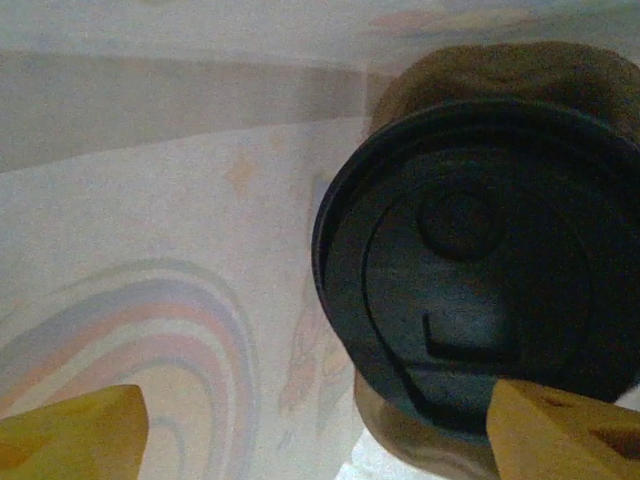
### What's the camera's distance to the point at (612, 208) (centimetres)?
9.4

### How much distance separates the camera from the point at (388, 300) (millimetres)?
119

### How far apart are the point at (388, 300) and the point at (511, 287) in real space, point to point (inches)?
1.2

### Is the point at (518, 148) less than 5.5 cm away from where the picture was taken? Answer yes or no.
no

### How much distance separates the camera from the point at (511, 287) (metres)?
0.106

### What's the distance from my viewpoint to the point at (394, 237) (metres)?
0.114

